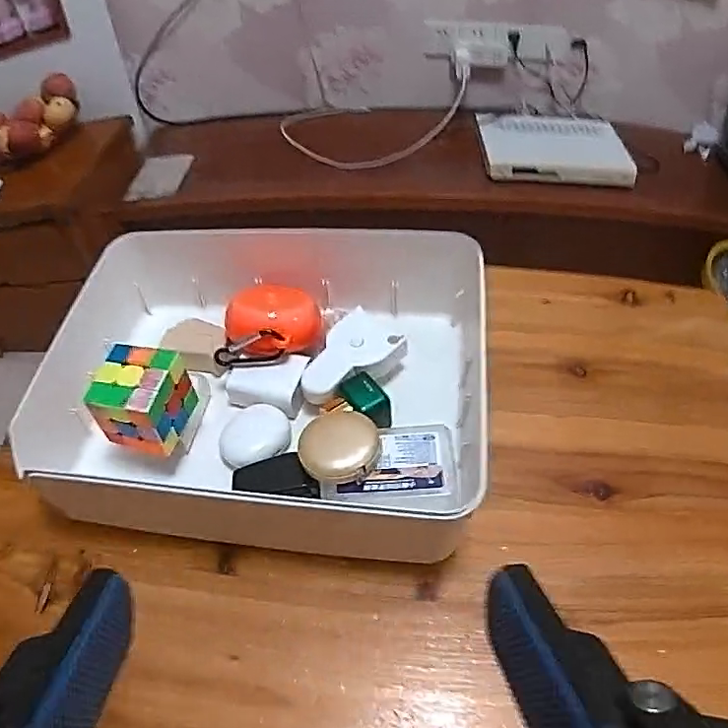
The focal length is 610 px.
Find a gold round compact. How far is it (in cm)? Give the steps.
Location: (340, 447)
Edges: (305, 471), (374, 421)
Apparent size = sqrt((374 - 305)^2 + (471 - 421)^2) = 85 px
True size: about 5.5 cm
Depth = focal length * true size / apparent size = 610 * 5.5 / 85 = 39.5 cm
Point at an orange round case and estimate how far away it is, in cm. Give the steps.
Location: (274, 314)
Edges: (224, 327), (324, 317)
Apparent size = sqrt((324 - 224)^2 + (327 - 317)^2) = 100 px
True size: about 7.8 cm
Depth = focal length * true size / apparent size = 610 * 7.8 / 100 = 47.6 cm
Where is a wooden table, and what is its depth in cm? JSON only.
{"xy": [353, 706], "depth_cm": 33.4}
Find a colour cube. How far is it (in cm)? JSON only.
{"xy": [143, 398], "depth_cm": 38.6}
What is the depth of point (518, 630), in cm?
9.6
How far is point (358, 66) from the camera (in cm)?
126.7
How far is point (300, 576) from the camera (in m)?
0.389
